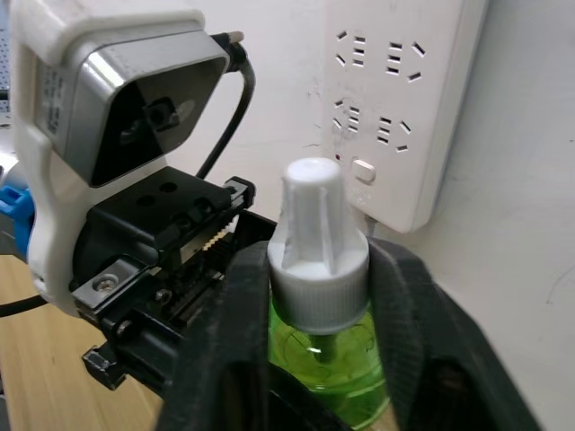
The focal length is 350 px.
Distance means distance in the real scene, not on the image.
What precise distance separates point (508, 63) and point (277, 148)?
0.207 metres

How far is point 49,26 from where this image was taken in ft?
0.241

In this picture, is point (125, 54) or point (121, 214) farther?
point (121, 214)

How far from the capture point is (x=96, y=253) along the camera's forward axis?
12.1cm

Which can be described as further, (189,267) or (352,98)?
(352,98)

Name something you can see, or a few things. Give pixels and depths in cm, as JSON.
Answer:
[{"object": "ribbed white cap", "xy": [317, 243], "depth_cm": 8.3}]

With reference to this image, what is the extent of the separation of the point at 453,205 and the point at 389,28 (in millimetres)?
116

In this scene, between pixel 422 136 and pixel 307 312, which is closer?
pixel 307 312

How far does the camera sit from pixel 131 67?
0.078m

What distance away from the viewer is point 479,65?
7.13 inches

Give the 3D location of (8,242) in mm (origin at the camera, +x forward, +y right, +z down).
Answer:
(145, -117, 11)

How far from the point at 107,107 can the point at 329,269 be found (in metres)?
0.063

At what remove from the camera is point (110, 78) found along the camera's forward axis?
76 mm

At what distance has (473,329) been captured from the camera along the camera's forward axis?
6.6 centimetres

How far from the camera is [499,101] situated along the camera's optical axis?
0.181 meters

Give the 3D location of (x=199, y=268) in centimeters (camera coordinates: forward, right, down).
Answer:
(13.3, -3.4, 2.0)

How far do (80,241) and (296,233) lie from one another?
85 millimetres

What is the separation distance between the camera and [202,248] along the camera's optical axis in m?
0.131
